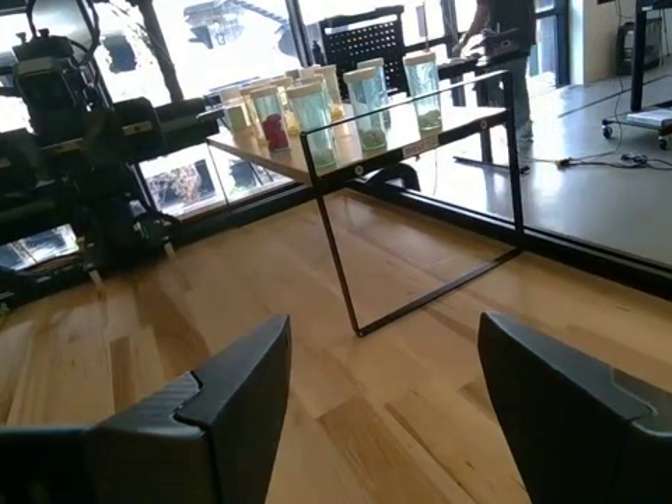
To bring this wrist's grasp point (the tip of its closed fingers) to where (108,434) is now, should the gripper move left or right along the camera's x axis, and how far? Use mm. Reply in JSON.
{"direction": "left", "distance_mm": 32}

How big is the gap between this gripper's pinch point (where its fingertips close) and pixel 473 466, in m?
0.193

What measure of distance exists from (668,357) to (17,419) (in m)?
0.513

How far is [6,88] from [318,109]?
359mm

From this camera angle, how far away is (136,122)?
53.2 cm

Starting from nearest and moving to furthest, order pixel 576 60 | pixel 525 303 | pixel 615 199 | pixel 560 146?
pixel 525 303
pixel 615 199
pixel 560 146
pixel 576 60

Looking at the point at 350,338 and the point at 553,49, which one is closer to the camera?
the point at 350,338

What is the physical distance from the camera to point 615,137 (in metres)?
3.248

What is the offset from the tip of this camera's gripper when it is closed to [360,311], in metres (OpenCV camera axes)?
(0.010, 0.038, 0.320)

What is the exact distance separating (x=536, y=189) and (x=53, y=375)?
2.823 metres

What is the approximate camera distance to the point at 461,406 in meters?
0.299

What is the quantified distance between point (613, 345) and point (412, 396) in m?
0.149

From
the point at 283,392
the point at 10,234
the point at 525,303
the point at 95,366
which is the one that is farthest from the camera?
the point at 10,234

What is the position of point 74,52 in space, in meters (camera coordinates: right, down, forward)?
(-0.315, -0.240, 0.550)

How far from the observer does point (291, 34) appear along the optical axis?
368.2 centimetres

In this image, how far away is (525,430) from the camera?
0.083 metres

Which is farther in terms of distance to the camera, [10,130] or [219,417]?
[10,130]

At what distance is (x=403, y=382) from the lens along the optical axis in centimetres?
33.1

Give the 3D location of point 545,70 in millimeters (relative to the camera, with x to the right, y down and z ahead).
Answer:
(2097, -1817, 4458)

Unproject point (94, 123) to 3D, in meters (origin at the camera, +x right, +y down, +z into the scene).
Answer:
(-0.270, -0.143, 0.511)

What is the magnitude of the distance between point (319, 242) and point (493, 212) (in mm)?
222

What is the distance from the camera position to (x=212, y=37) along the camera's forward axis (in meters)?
3.466

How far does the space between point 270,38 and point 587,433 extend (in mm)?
4008

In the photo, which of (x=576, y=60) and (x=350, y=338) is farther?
(x=576, y=60)

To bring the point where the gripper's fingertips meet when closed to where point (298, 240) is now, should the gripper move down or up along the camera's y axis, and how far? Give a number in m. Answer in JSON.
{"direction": "up", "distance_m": 0.035}

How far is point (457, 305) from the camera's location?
404 mm

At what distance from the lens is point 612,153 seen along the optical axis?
2.990 metres
